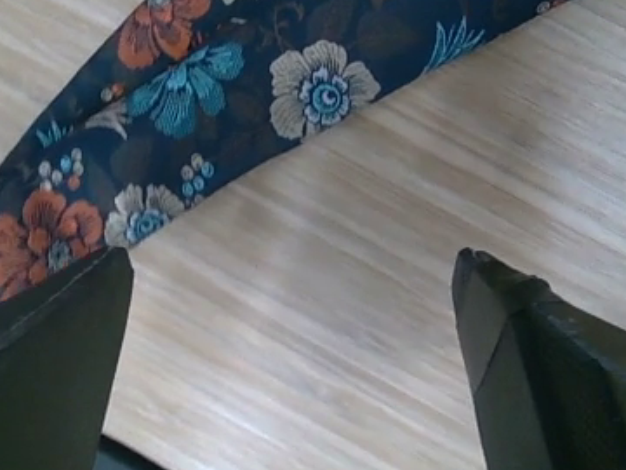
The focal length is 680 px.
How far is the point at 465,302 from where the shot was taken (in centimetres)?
14.8

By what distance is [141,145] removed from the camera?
0.15 meters

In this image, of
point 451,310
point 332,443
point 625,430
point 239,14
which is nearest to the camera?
point 625,430

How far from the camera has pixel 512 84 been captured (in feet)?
0.50

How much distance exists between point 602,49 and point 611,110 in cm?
1.4

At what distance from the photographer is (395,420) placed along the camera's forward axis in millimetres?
190

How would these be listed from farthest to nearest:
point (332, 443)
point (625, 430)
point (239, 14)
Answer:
1. point (332, 443)
2. point (239, 14)
3. point (625, 430)

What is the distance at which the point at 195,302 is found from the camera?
191 mm

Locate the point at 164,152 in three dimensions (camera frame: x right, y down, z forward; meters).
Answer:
(-0.034, -0.019, 0.156)

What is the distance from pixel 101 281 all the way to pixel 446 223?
0.273 ft

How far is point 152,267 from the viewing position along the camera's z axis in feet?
0.62

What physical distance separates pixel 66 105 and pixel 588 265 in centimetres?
13.5

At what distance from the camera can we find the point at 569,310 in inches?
4.38

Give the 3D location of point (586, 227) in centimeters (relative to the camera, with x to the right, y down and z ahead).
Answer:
(6.4, -0.2, 16.1)

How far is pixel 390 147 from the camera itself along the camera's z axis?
6.47 inches

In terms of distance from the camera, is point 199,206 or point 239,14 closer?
point 239,14

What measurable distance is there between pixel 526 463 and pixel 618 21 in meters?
0.09

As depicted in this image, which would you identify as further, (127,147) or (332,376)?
(332,376)

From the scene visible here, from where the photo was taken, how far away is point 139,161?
156 millimetres

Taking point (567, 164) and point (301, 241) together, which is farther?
point (301, 241)

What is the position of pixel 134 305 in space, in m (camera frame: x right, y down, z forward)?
(-0.051, 0.020, 0.196)

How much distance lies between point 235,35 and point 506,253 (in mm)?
83
